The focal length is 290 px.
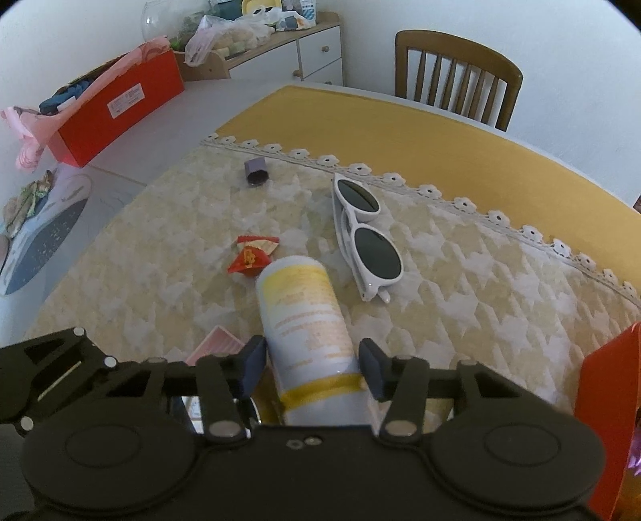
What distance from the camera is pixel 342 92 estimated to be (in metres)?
0.379

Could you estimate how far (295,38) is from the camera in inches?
24.46

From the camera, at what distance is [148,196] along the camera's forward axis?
0.941ft

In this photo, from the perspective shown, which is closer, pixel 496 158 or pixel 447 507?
pixel 447 507

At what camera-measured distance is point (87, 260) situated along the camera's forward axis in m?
0.244

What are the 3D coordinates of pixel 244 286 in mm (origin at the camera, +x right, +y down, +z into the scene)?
(-50, 9, 211)

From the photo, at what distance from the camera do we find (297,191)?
26.1cm

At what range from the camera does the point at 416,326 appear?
182mm

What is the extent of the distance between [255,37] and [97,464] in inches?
30.88

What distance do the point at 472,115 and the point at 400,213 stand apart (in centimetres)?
80.0

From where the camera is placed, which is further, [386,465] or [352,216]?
[352,216]

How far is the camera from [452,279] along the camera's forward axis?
0.198m

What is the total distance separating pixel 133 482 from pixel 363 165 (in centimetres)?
29.1

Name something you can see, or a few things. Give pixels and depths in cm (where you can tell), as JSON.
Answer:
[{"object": "patterned lace-edged mat", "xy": [460, 320]}, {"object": "wooden chair", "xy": [460, 52], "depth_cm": 61.7}, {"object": "table", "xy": [400, 132], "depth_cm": 30.7}, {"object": "small purple cap", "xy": [256, 172], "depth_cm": 26.1}, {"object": "red wrapper", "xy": [252, 256], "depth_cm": 19.7}, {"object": "white-and-yellow bottle", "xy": [307, 317], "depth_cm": 13.2}]

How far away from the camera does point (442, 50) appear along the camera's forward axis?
65.6 centimetres

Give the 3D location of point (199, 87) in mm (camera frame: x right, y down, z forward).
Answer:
(-234, -382, 490)

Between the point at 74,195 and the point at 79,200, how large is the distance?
0.111 ft

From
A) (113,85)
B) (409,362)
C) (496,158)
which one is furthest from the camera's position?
(113,85)
